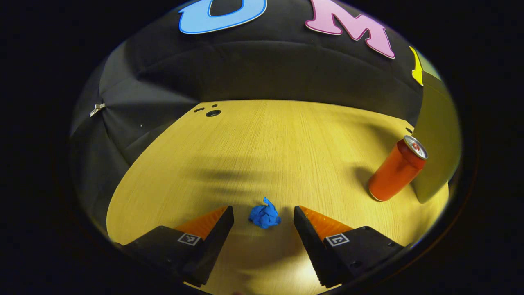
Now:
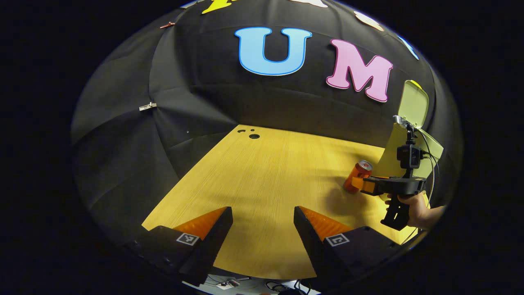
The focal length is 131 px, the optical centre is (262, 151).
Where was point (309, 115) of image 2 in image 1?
[290, 72]
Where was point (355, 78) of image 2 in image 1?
[347, 25]
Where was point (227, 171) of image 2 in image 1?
[158, 177]
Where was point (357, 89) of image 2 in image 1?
[355, 37]
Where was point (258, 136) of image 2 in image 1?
[219, 112]
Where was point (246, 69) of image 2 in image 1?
[187, 33]
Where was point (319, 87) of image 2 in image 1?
[298, 32]
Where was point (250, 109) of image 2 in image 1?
[203, 78]
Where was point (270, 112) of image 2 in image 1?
[232, 77]
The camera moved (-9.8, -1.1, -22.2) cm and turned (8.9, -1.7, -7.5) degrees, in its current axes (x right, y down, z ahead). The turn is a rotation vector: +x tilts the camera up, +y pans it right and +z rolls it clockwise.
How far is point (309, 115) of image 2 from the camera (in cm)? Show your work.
In image 1: (290, 72)
Lens distortion: too large to triangulate
Estimated depth ≈ 58.9 cm
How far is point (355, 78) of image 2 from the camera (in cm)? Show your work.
In image 1: (347, 25)
Lens distortion: too large to triangulate
Estimated depth ≈ 38.8 cm
